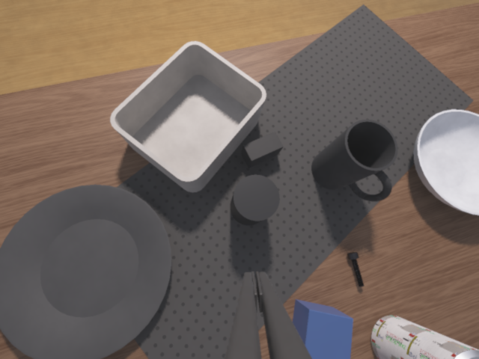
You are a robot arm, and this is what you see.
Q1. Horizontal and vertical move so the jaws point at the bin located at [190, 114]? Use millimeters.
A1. left by 87; up by 137

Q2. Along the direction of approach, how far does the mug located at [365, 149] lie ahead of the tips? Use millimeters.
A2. 234

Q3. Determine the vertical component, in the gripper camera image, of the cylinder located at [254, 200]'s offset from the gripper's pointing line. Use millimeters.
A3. up by 13

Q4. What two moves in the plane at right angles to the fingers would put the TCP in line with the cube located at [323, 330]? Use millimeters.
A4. right by 91; down by 139

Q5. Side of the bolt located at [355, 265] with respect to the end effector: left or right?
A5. right

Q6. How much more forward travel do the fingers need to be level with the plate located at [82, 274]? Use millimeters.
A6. 198

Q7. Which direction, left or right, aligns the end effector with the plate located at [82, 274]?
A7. left

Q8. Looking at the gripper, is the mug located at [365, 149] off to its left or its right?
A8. right

